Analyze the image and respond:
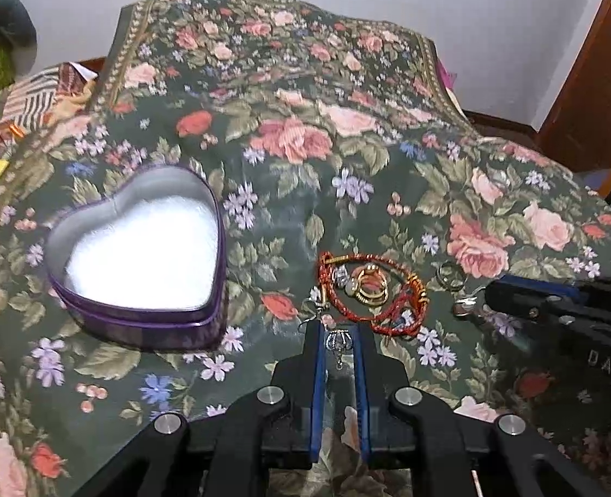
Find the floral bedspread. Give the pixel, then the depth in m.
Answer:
(285,157), 0.217 m

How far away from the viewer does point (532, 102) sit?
1699 mm

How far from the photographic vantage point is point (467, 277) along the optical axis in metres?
0.209

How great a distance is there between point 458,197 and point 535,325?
11.6 centimetres

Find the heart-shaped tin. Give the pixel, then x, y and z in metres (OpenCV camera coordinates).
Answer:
(143, 250), at (-0.081, 0.001, 0.154)

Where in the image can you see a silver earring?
(339, 342)

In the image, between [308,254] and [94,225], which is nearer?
[94,225]

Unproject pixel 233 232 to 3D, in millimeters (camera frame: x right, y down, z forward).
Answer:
(-44, -10, 201)

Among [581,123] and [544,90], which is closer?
[581,123]

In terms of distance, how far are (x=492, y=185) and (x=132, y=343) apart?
0.287 meters

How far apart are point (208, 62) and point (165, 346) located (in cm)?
51.1

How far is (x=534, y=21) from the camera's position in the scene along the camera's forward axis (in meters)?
1.220

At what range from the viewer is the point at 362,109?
31.5 centimetres

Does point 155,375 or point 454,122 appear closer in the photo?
point 155,375

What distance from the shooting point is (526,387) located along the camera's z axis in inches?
5.96

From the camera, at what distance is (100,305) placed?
0.125 m

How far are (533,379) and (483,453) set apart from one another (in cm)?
13.4

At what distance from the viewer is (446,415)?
0.226 feet

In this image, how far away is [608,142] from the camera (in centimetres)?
121.5

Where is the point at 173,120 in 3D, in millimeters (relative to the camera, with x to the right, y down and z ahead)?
(-105, -98, 235)
